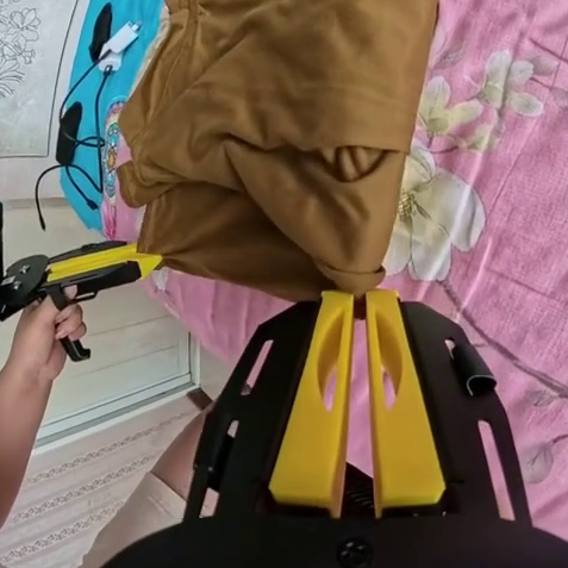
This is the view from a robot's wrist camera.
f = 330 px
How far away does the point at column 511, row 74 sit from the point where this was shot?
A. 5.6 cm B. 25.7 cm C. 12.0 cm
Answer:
C.
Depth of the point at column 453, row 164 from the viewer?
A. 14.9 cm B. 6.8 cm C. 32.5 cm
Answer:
A.
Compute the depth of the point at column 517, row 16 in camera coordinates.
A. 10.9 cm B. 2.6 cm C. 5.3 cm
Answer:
A.
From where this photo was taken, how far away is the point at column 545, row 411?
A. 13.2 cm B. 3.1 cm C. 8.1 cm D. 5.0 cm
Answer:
A.
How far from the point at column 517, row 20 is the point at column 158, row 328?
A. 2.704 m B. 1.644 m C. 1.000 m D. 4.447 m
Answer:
B.
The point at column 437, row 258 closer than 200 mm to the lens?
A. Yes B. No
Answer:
A.
